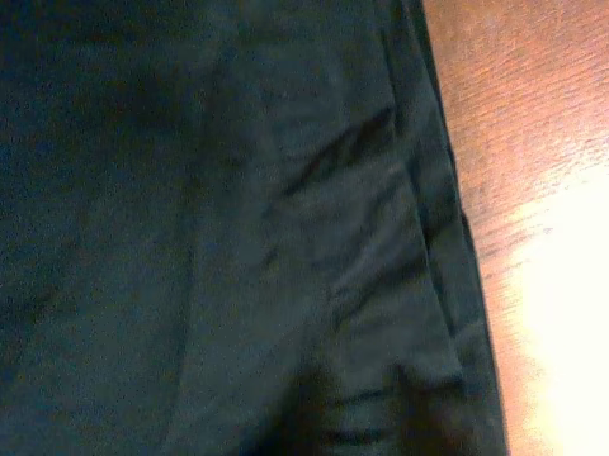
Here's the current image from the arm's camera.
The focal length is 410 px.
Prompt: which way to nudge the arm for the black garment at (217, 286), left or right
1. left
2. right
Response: 1

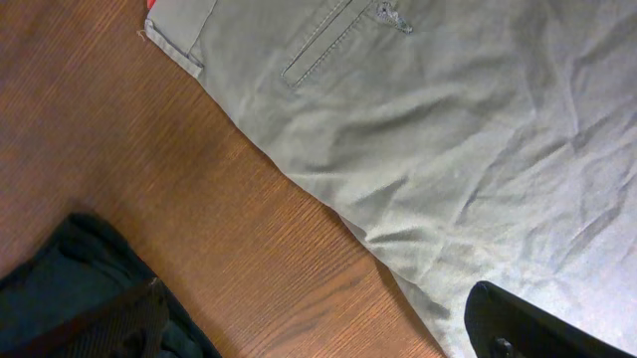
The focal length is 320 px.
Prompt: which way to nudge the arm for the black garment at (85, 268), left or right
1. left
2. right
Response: 1

